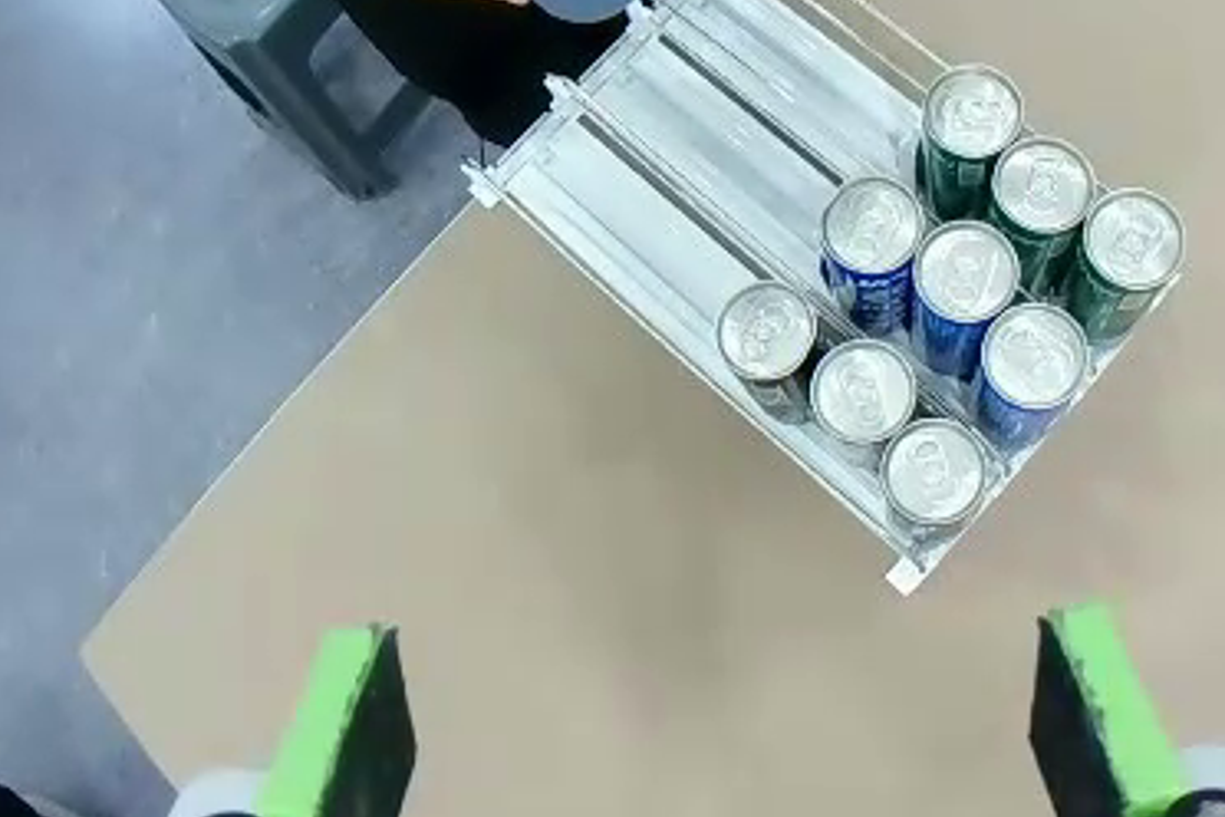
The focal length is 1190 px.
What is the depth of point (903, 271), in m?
0.581
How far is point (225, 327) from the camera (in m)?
1.722
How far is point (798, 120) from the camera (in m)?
0.748
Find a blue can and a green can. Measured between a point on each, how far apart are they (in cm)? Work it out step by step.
Blue can: at (874, 219), depth ≈ 58.1 cm
Green can: at (969, 110), depth ≈ 59.1 cm
Gap in the image plane ≈ 7.6 cm
Depth gap = 59.1 - 58.1 = 1.0 cm
Straight-line distance = √(gap in the image plane² + depth gap²) = √(7.6² + 1.0²) = 7.7 cm
